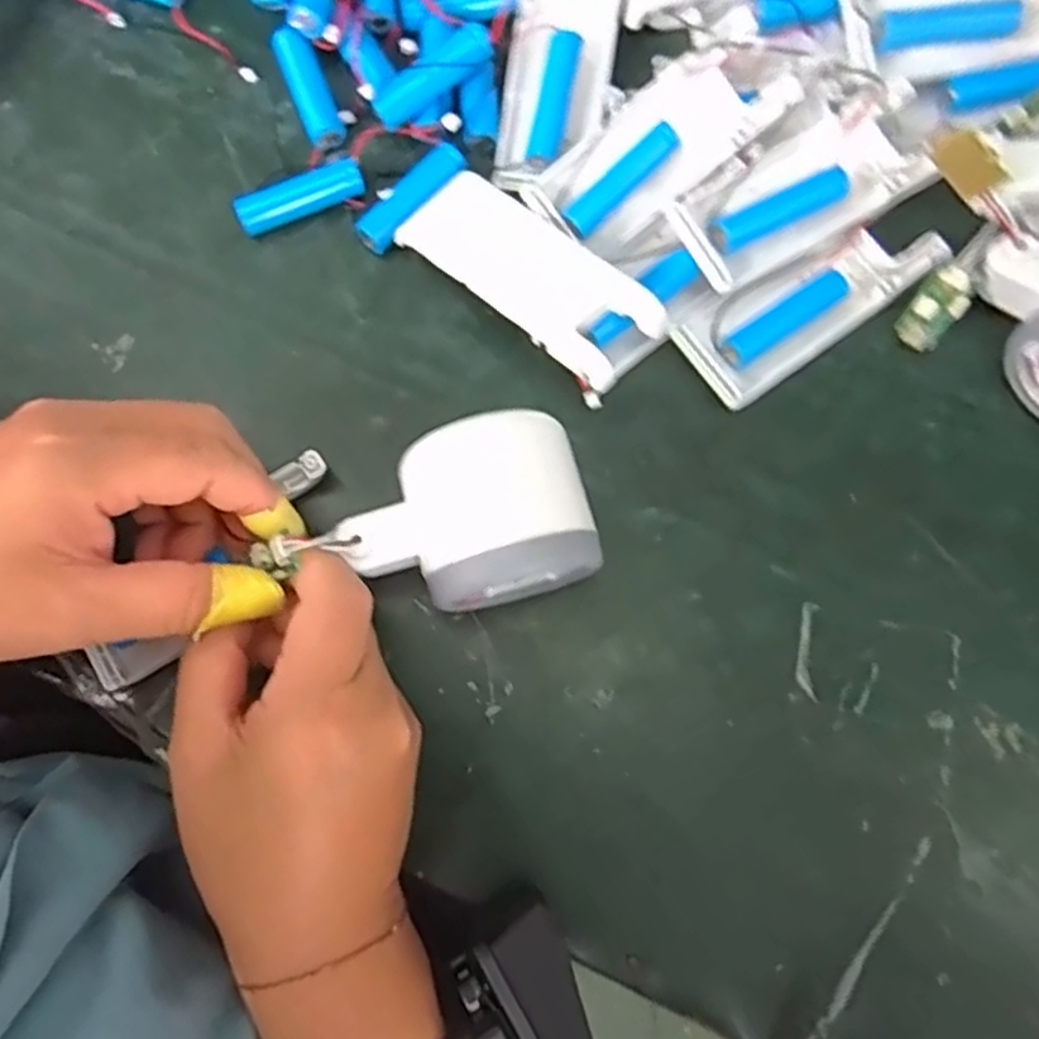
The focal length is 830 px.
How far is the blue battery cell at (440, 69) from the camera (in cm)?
32.2
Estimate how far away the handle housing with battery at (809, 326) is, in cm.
31.5
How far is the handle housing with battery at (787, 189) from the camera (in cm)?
31.1
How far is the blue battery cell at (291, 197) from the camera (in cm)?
33.1
